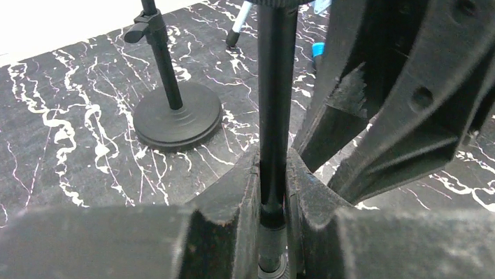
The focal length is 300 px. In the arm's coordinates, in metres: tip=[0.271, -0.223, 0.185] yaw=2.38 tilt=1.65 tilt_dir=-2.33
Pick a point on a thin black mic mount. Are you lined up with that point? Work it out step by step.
Thin black mic mount: at (277, 86)
Where the gripper would land if lowered straight down: (265, 269)
Error right in the image: about -0.002 m
Error up in the image: about -0.027 m, after correcting for the viewing angle (in raw pixels, the point is above the landing spot)
Image right, in the arm's axes = (cos(yaw), sin(yaw)) = (cos(2.38), sin(2.38)) = (-0.724, 0.690)
Image up, in the arm's axes = (-sin(yaw), cos(yaw)) = (-0.690, -0.724)
Move = error right * image right + error up * image up = -0.002 * (-0.724, 0.690) + (-0.027) * (-0.690, -0.724) = (0.020, 0.018) m
Goal = tip + move = (0.271, -0.223) + (0.020, 0.018) = (0.291, -0.205) m
Length of the move = sqrt(0.020^2 + 0.018^2) = 0.027 m
Lined up (within 0.02 m)? 0.027 >= 0.02, so no
